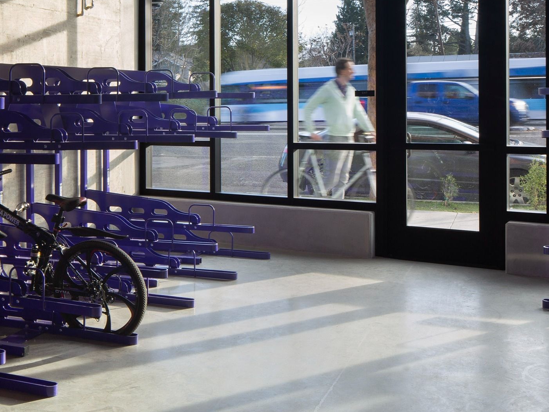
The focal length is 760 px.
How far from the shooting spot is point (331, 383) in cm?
398

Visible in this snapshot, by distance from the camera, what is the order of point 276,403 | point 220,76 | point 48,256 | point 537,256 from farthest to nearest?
point 220,76, point 537,256, point 48,256, point 276,403

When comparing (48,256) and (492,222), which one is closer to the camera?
(48,256)

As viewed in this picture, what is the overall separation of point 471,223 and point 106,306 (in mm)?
3693

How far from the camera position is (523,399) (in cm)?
384

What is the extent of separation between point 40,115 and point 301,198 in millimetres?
3330

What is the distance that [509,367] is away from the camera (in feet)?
14.1

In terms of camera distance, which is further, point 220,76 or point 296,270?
point 220,76

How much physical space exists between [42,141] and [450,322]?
2.86m

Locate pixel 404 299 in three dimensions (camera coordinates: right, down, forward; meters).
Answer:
(0.93, 0.67, 5.70)

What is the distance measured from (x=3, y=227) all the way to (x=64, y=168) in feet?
6.72

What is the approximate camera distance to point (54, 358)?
4.22 metres

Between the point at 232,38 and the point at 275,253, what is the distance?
2225 mm

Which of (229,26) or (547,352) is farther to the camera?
(229,26)

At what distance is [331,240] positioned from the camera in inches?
286

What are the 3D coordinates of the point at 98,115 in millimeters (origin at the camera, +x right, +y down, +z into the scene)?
(-1121, -574, 4697)

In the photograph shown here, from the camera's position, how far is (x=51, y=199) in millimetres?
4754

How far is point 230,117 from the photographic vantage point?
6.29m

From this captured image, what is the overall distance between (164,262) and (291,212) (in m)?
1.82

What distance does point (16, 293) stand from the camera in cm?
399

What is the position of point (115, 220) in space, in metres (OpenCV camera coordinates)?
(-1.18, 0.11, 5.52)

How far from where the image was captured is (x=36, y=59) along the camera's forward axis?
6.28 meters

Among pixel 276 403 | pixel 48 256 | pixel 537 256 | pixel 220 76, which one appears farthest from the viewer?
pixel 220 76
